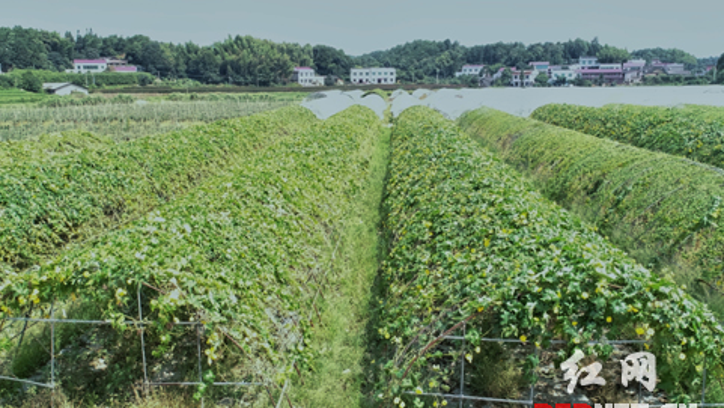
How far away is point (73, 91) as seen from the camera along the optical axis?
71.6m

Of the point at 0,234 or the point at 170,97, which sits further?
the point at 170,97

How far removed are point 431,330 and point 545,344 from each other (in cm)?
110

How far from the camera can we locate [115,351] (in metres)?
6.34

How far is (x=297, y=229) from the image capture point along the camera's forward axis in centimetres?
835

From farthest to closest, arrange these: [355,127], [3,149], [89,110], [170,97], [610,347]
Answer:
[170,97], [89,110], [355,127], [3,149], [610,347]

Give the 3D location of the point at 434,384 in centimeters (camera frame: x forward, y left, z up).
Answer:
(489, -69, -173)

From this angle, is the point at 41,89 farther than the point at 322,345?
Yes

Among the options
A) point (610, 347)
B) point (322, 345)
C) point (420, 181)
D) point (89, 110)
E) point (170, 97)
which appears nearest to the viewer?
point (610, 347)

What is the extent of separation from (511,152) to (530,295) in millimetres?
14694

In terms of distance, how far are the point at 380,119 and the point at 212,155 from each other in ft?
70.1

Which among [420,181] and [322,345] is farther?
[420,181]

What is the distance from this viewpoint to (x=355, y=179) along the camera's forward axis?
13864 mm

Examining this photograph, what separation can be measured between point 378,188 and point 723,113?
10339 millimetres

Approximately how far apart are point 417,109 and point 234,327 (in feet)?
91.5

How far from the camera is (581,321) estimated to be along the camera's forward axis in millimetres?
4826

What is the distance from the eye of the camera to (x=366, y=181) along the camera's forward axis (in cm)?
1535

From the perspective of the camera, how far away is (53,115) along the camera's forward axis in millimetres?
34875

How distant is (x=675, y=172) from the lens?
32.5 feet

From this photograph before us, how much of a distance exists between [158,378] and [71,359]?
1373 millimetres

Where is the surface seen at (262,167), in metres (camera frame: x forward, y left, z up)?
(10.73, 2.11, 0.77)

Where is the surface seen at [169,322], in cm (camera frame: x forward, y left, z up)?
(525, 202, -125)

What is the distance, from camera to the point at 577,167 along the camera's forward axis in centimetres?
1299
